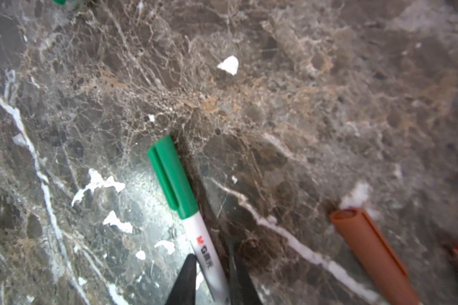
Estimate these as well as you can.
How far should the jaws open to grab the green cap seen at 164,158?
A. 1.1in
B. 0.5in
B.
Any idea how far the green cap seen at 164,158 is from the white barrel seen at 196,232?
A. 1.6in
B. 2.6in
A.
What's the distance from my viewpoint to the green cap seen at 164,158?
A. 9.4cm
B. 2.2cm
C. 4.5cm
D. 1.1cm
A.
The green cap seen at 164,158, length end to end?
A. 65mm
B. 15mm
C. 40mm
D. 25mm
C.
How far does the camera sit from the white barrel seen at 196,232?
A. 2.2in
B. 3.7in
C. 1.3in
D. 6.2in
B.
